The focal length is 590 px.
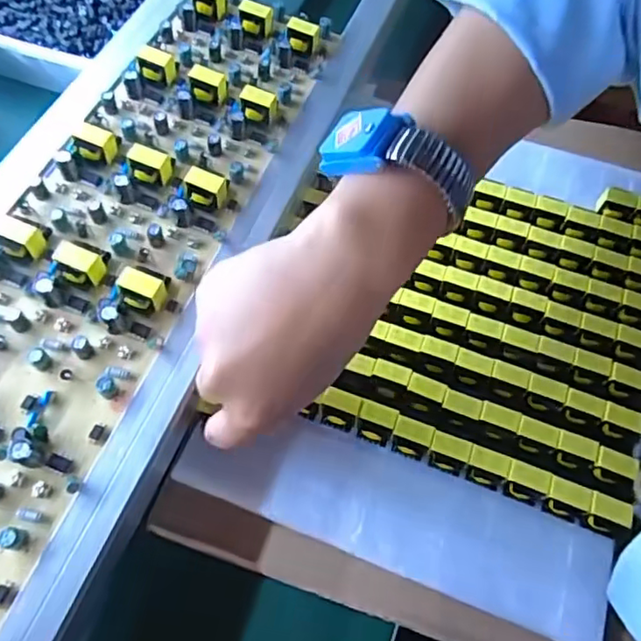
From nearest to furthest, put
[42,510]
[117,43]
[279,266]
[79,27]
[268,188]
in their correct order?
[279,266], [42,510], [268,188], [117,43], [79,27]

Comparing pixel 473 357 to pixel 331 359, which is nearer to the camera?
pixel 331 359

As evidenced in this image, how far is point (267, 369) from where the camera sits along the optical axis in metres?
0.240

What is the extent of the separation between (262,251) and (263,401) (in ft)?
0.204

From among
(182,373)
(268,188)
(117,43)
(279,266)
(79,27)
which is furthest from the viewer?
(79,27)

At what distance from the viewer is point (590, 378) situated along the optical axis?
32.0 centimetres

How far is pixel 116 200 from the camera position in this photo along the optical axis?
32.6cm

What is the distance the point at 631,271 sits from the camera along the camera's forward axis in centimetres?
34.1

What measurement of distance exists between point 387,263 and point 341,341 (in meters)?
0.038

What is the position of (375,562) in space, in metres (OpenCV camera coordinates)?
(0.027, 0.115, 0.298)

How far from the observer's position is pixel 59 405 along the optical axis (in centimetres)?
28.4

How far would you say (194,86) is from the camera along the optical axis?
34.5cm

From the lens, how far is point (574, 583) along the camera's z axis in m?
0.294

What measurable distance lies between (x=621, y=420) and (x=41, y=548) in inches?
10.96

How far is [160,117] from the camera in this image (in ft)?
1.143

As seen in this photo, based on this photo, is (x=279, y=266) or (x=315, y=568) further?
(x=315, y=568)

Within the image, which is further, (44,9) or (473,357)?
(44,9)

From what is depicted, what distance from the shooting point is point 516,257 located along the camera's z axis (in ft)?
1.135

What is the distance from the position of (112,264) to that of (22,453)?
0.101 meters

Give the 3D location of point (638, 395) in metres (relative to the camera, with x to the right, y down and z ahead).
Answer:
(0.170, 0.038, 0.312)

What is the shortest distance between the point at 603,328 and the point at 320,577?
20.1 centimetres

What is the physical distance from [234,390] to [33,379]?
109mm

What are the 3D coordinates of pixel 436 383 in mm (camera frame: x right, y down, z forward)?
(62, 32, 316)
